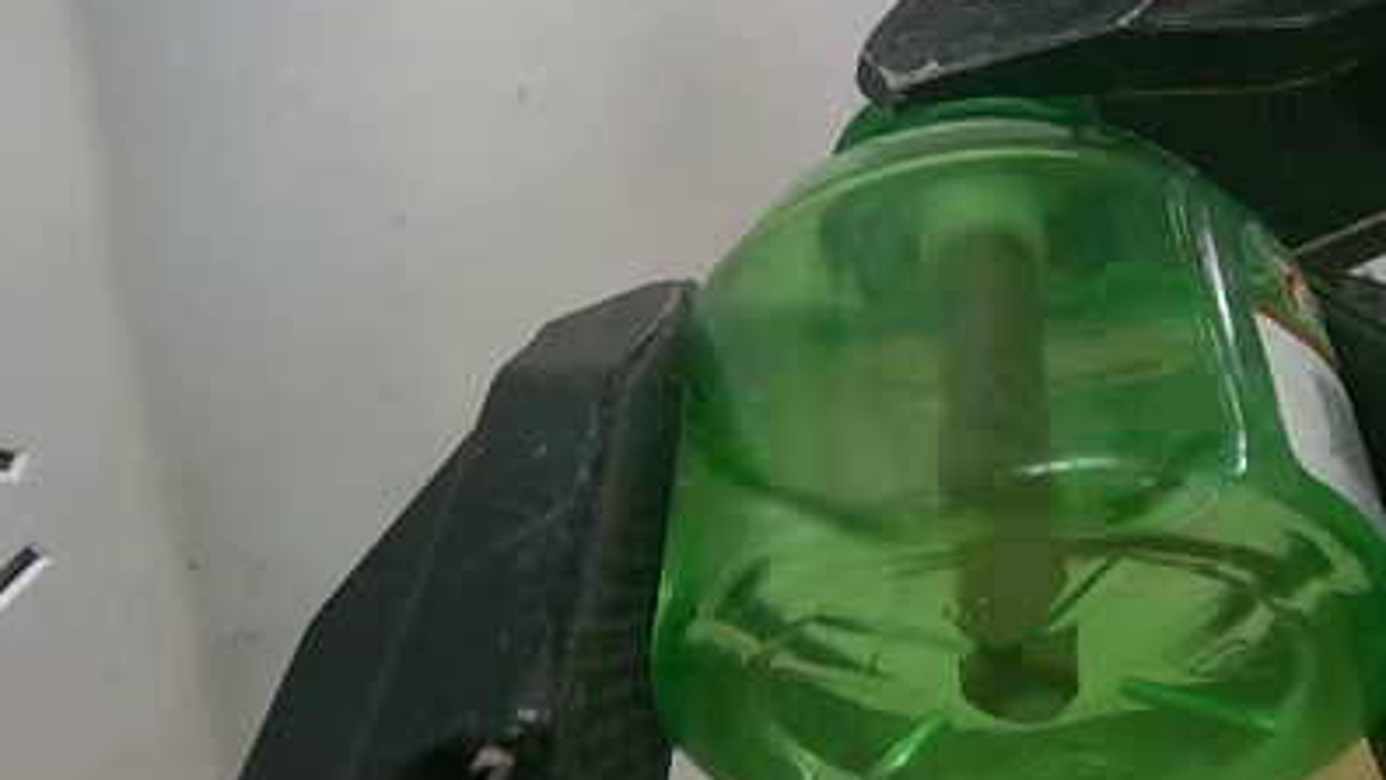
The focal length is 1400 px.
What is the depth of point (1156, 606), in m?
0.075
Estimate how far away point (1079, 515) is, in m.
0.071
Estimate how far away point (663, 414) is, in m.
0.081
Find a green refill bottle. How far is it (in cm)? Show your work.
Location: (1034, 571)
Edge pixels: (677, 477), (1366, 477)
Size in the image = 1366 - 677 = 689 px
Real size ≈ 3.8 cm
Depth = focal length * real size / size in the image = 1400 * 3.8 / 689 = 7.7 cm
